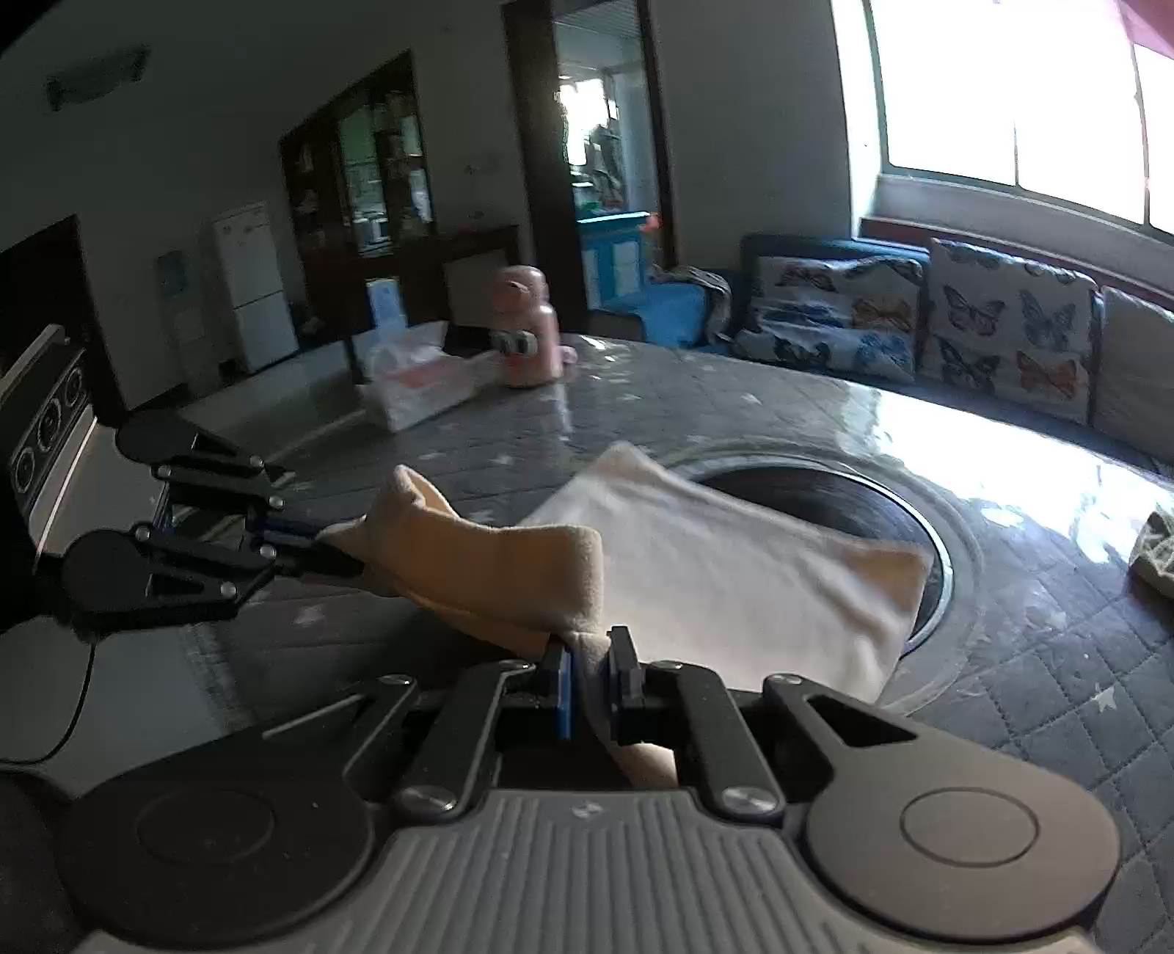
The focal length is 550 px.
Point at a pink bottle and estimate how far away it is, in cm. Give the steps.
Location: (527, 346)
Endpoints: (492, 334), (556, 317)
Size in pixels = √((556 - 492)² + (334 - 317)²) = 66 px
Actual size ≈ 8.4 cm
Depth = focal length · actual size / size in pixels = 550 · 8.4 / 66 = 70.0 cm
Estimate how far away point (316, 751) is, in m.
0.063
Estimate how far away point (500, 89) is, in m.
2.259
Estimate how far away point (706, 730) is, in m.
0.073
